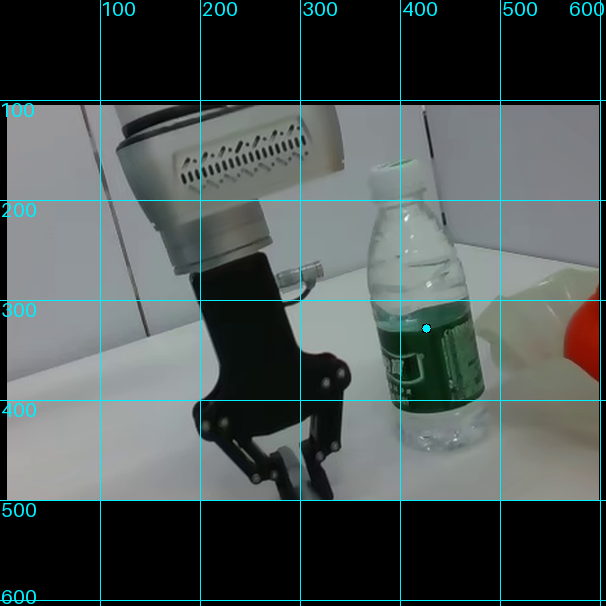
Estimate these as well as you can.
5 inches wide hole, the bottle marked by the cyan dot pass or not yep
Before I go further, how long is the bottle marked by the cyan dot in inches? 7.1 inches
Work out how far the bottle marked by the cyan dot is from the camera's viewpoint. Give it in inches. 18.5 inches
